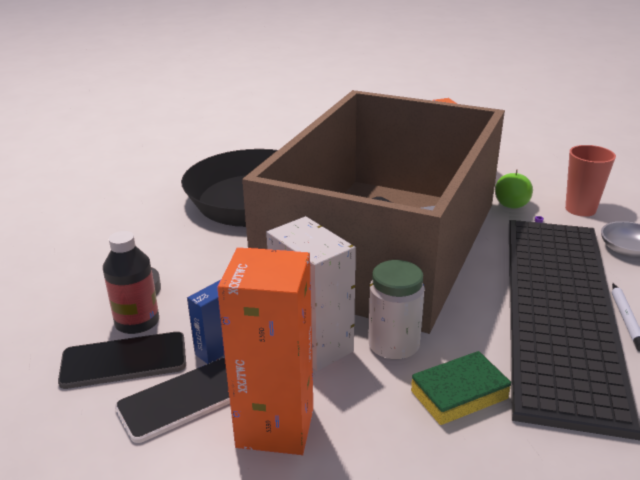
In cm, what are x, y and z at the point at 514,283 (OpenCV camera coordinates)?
(26.8, 6.0, 93.0)

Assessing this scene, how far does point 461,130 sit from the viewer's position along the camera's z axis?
110.2 cm

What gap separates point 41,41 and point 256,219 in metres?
1.587

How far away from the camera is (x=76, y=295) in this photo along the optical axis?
0.942 metres

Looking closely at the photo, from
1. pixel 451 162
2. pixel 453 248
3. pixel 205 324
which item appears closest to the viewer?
pixel 205 324

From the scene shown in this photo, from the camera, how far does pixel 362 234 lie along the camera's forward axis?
829 millimetres

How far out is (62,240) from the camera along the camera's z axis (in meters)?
1.072

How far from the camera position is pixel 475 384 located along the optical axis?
2.439 ft

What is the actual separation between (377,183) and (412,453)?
2.007 feet

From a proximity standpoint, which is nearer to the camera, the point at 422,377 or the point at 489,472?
the point at 489,472

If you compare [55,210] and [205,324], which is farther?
[55,210]

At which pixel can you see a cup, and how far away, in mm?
[587,178], 1076 mm

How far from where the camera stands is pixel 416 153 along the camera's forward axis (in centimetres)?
115.5

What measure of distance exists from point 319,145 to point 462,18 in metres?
1.500

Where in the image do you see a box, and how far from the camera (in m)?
[268, 348], 0.626 m

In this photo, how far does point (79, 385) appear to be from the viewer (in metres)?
0.782

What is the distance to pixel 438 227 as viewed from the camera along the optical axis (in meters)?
0.780

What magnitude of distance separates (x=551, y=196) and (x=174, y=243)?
650 mm

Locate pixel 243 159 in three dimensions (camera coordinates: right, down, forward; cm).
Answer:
(-14.3, -15.0, 125.9)
